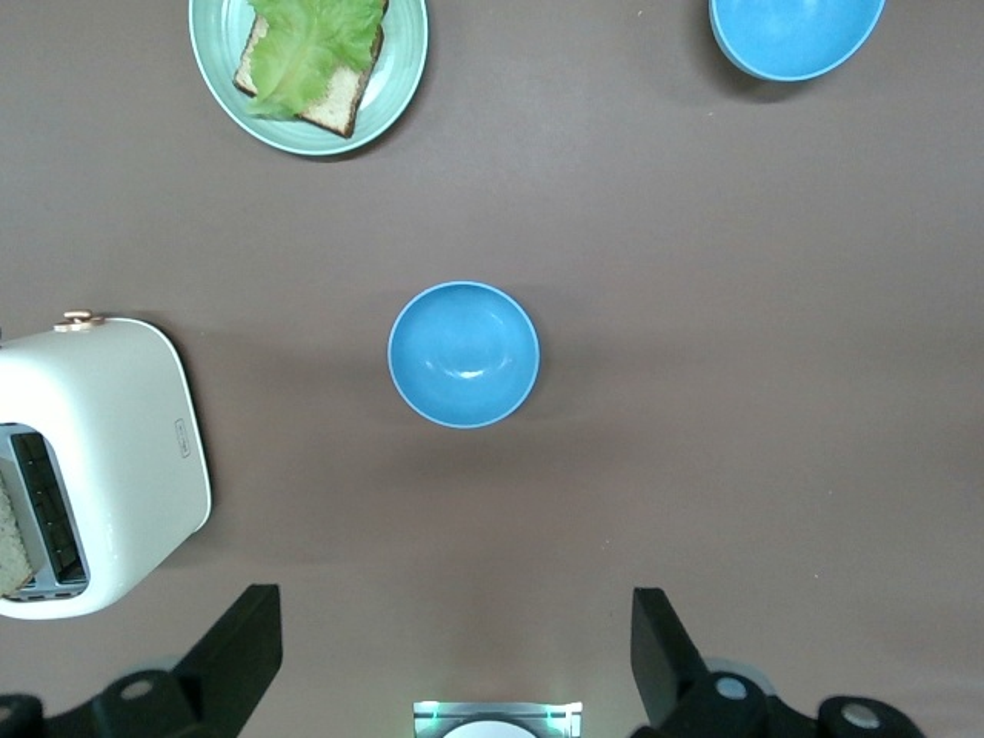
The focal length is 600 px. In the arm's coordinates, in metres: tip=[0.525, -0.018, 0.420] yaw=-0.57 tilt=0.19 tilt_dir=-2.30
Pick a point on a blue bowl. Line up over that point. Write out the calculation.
Blue bowl: pixel (463, 339)
Going straight down, the gripper lands at: (498, 322)
Error right in the picture ~ -0.033 m
Error up in the picture ~ -0.017 m
Picture right, in the arm's axes = (cos(yaw), sin(yaw)) = (cos(-0.57), sin(-0.57)) = (0.842, -0.540)
Picture up, in the arm's axes = (-sin(yaw), cos(yaw)) = (0.540, 0.842)
Move = error right * picture right + error up * picture up = -0.033 * (0.842, -0.540) + (-0.017) * (0.540, 0.842) = (-0.037, 0.004) m
Goal = tip + move = (0.525, -0.018) + (-0.037, 0.004) = (0.488, -0.014) m
Distance to move = sqrt((-0.037)**2 + 0.004**2) = 0.037 m
Lined up to begin with (within 0.02 m)? 0.037 >= 0.02, so no
